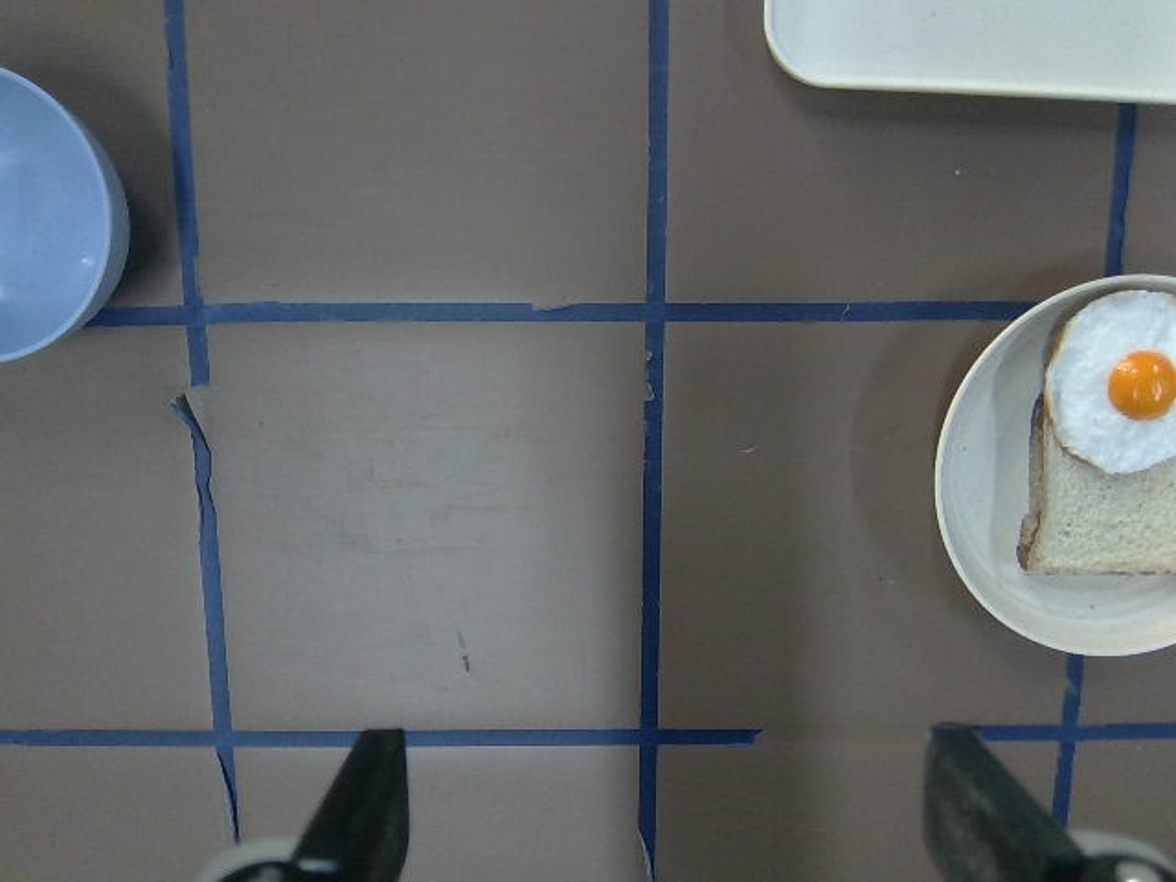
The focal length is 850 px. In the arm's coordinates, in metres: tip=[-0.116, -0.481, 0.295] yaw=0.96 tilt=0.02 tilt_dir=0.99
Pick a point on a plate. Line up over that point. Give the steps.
Plate: pixel (1075, 614)
Spot straight below the gripper: (610, 487)
Gap right in the image: about 0.253 m
Gap up in the image: about -0.074 m
Image right, in the arm's axes = (cos(yaw), sin(yaw)) = (cos(0.96), sin(0.96)) = (0.574, 0.819)
Image up, in the arm's axes = (-sin(yaw), cos(yaw)) = (-0.819, 0.574)
Move = gap right * image right + gap up * image up = 0.253 * (0.574, 0.819) + (-0.074) * (-0.819, 0.574) = (0.206, 0.165) m
Target = tip + move = (-0.116, -0.481) + (0.206, 0.165) = (0.090, -0.316) m
Distance to move = sqrt(0.206^2 + 0.165^2) = 0.264 m
Lined up before the move (within 0.02 m)? 0.264 >= 0.02, so no
